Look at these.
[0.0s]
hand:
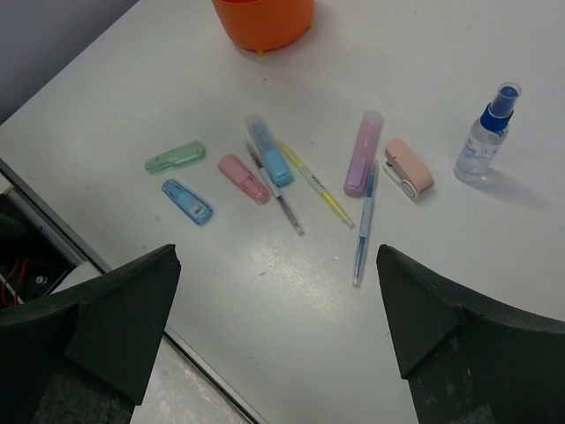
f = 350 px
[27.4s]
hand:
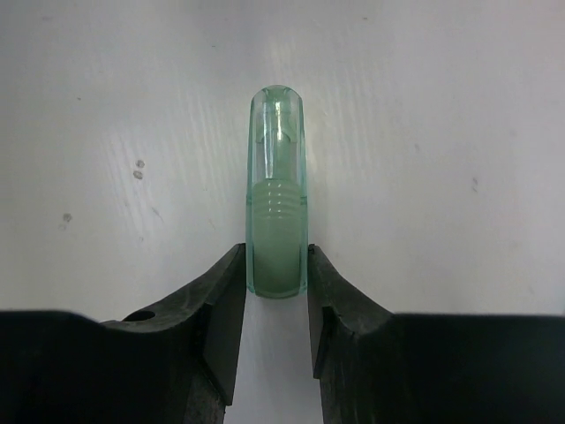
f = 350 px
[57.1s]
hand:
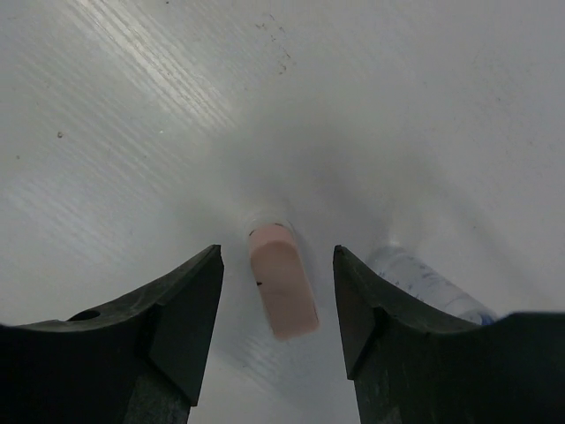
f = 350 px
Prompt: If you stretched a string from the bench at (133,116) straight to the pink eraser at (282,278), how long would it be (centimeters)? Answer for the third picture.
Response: 10.6

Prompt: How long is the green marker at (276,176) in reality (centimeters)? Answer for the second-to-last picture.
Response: 8.9

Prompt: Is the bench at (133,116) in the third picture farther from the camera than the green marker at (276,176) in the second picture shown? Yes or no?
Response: yes

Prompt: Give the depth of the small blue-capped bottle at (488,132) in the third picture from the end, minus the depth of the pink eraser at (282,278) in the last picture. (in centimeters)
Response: 15.9

